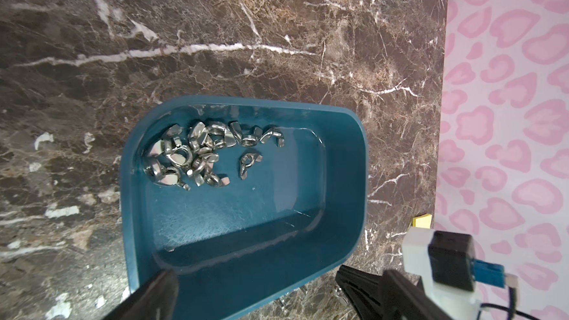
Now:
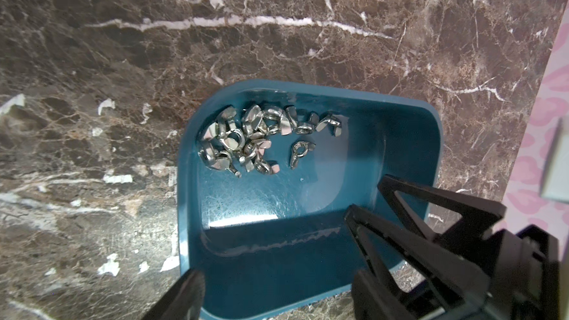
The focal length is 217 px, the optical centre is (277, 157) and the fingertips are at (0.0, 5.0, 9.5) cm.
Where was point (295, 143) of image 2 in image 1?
[243, 156]
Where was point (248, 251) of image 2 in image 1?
[206, 265]
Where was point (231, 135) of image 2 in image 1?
[178, 151]
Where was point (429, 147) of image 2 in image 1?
[357, 145]
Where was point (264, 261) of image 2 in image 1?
[225, 272]
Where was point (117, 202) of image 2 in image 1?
[64, 236]
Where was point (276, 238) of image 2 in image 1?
[237, 246]
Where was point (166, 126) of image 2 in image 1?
[112, 152]
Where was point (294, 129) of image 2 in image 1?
[239, 141]
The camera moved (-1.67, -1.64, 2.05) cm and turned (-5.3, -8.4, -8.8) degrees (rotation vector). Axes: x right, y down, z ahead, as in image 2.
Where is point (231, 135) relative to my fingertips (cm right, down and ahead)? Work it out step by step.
Same point in image 1: (178, 151)
Lens distortion: small, but non-square pixels can throw off triangulation
Depth by eye: about 18.5 cm
Right of the camera = (x - centre x) * depth / focal length = (231 - 277) * 18.5 / 217 = -3.9 cm
Down from the camera = (y - centre y) * depth / focal length = (135 - 157) * 18.5 / 217 = -1.9 cm
From the fingertips = (right, down, depth) - fingertips = (-3.9, -1.9, 18.5) - (0.0, 5.0, 9.5) = (-3.9, -6.9, 9.0) cm
Between the fingers? no
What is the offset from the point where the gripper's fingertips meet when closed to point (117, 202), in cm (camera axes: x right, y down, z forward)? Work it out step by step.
Same point in image 1: (64, 236)
Lens distortion: small, but non-square pixels can throw off triangulation
Depth by eye: about 16.8 cm
Right of the camera: about -12.3 cm
Down from the camera: about 3.2 cm
From the fingertips = (right, down, depth) - fingertips = (-12.3, 3.2, 16.8) - (0.0, 5.0, 9.5) = (-12.3, -1.8, 7.3) cm
Between the fingers? no
